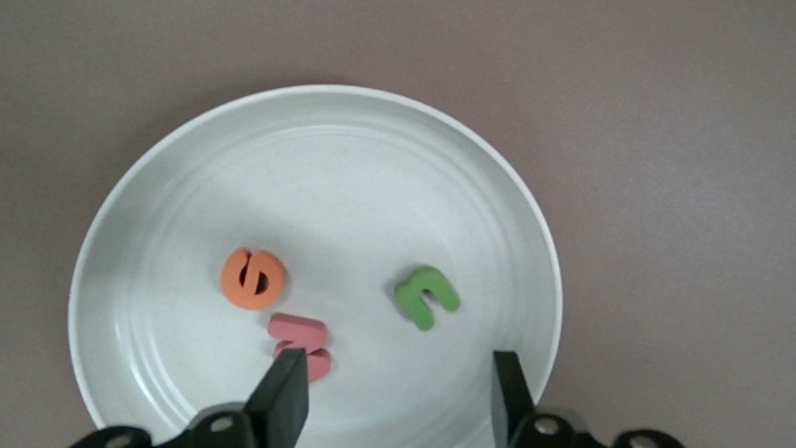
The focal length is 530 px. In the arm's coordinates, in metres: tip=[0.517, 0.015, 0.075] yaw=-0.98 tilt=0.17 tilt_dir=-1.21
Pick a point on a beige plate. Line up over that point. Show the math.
Beige plate: pixel (447, 167)
Where the gripper would land: (382, 294)
Error right in the image ≈ 0.030 m
Error up in the image ≈ 0.058 m
Image right, in the arm's axes = (cos(yaw), sin(yaw)) = (cos(-0.98), sin(-0.98)) = (0.557, -0.830)
Image up, in the arm's axes = (-sin(yaw), cos(yaw)) = (0.830, 0.557)
Move = error right × image right + error up × image up = 0.030 × (0.557, -0.830) + 0.058 × (0.830, 0.557) = (0.065, 0.007) m
New position = tip + move = (0.517, 0.015) + (0.065, 0.007) = (0.582, 0.022) m
Distance to move = √(0.065² + 0.007²) = 0.065 m
Lined up already (within 0.02 m)? 0.065 ≥ 0.02, so no
